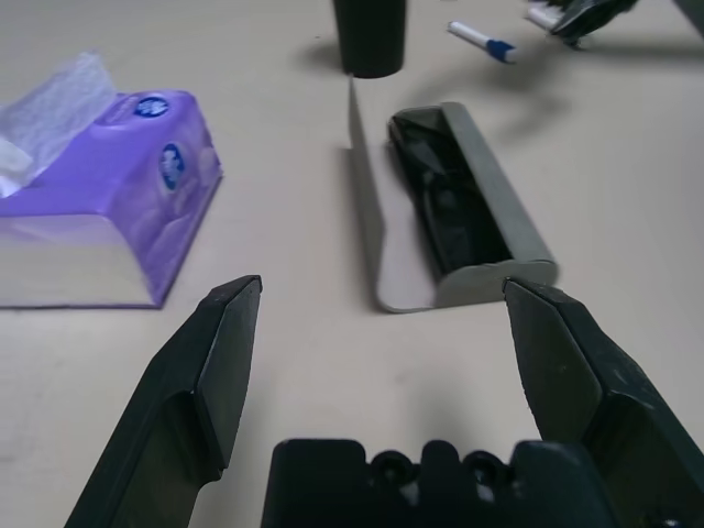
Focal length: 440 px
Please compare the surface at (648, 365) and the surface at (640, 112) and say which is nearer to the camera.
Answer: the surface at (648, 365)
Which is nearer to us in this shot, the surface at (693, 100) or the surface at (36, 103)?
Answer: the surface at (36, 103)
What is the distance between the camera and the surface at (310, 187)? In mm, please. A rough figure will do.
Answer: 281 mm
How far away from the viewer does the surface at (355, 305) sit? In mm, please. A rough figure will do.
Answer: 210 mm
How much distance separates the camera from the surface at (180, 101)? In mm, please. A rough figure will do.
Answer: 250 mm
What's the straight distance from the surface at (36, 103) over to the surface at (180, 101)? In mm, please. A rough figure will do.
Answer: 70 mm
